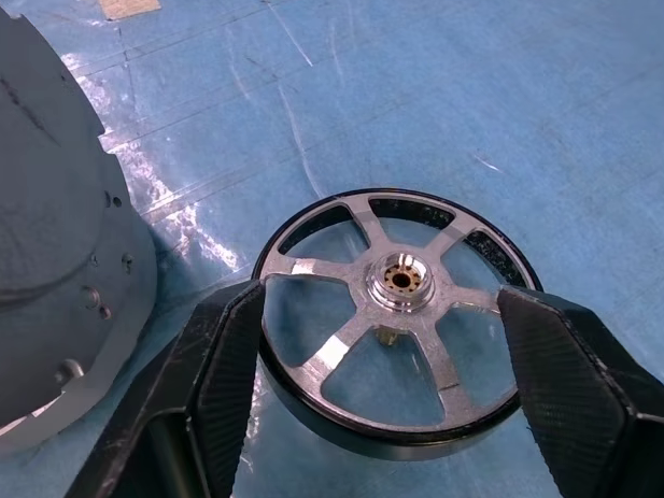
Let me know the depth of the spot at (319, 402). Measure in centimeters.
Close to 10.4cm.

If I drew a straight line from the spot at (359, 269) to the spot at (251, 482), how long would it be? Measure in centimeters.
roughly 6.8cm

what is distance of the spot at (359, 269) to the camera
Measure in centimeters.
Depth: 12.4cm.

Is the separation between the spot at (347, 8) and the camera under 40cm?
yes

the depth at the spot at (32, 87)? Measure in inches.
The camera is 3.4in from the spot at (32, 87).

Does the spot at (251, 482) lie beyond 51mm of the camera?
yes

